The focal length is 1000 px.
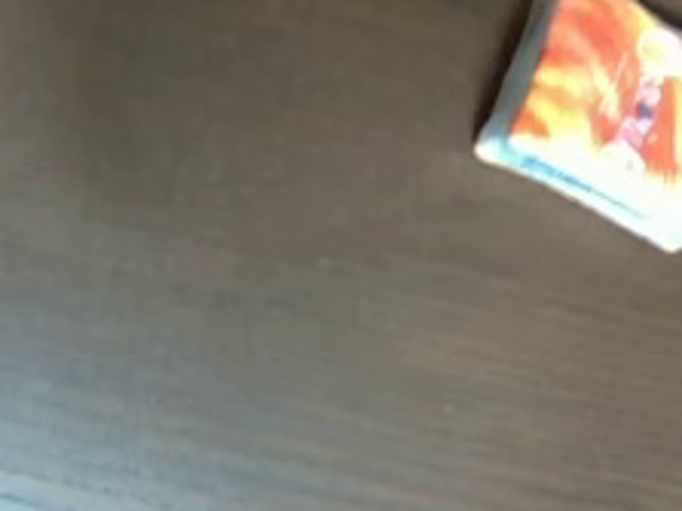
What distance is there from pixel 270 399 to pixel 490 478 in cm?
7.4

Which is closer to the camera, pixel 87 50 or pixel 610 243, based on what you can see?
pixel 87 50

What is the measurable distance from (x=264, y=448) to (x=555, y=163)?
11.8 centimetres

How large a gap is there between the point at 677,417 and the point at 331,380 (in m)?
0.115

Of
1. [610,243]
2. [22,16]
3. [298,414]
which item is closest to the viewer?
[22,16]

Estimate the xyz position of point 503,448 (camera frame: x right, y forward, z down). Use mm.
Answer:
(49, 310, 60)

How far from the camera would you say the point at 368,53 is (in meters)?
0.297

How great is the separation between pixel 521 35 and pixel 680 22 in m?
0.052

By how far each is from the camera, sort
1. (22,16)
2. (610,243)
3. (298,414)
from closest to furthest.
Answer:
(22,16), (298,414), (610,243)

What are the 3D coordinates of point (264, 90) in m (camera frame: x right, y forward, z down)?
(-0.023, 0.289, -0.047)

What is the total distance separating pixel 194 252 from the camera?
0.285 meters

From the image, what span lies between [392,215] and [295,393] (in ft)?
0.197

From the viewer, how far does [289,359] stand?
11.51 inches

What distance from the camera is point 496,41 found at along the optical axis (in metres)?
0.307

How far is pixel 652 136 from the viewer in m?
0.303

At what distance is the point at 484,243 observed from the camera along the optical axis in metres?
0.307

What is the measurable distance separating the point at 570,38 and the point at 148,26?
0.398ft

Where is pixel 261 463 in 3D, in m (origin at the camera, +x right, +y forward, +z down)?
(-0.024, 0.291, 0.062)

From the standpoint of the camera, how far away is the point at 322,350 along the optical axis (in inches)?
11.61

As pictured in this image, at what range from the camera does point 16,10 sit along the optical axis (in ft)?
0.890

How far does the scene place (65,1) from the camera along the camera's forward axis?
0.275 m

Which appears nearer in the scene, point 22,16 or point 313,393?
point 22,16

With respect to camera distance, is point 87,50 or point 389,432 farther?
point 389,432
